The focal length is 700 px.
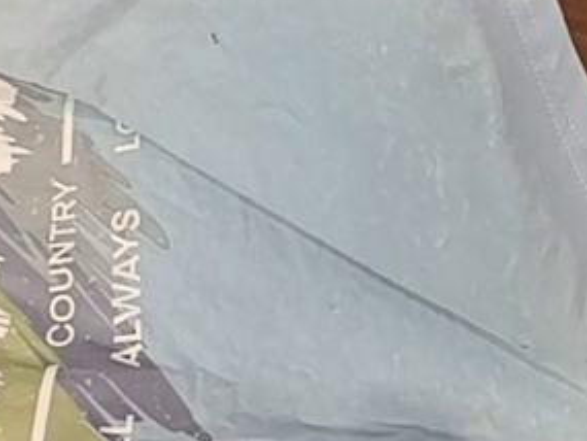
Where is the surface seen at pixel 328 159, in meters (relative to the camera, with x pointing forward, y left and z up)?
(0.237, -0.012, 0.021)

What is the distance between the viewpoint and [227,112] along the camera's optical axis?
248 mm

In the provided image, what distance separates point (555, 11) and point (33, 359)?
0.780ft

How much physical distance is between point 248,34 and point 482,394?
149mm

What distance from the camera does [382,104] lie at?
0.22 meters

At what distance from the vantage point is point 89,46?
0.838ft

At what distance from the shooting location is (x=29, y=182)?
0.999 feet

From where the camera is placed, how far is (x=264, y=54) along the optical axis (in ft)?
0.74

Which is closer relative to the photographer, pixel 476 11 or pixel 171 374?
pixel 476 11

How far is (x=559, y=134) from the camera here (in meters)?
0.22

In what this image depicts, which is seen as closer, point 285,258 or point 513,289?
point 513,289

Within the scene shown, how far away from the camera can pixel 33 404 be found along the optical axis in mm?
254

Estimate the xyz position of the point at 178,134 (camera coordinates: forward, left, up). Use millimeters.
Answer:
(271, 45, 33)

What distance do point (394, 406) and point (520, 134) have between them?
0.11 meters

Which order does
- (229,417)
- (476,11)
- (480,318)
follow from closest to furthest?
(476,11), (480,318), (229,417)

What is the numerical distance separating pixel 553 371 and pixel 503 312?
1.37 inches

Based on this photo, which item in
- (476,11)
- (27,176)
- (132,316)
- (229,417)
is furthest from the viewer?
(27,176)

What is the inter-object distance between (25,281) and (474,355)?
0.622 ft

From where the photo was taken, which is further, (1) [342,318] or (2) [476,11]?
(1) [342,318]

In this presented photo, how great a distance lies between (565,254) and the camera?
21.1 cm

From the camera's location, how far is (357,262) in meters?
0.26

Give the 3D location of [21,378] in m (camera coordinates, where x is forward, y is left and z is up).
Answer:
(0.263, 0.111, -0.062)

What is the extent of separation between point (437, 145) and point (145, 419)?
0.14 m
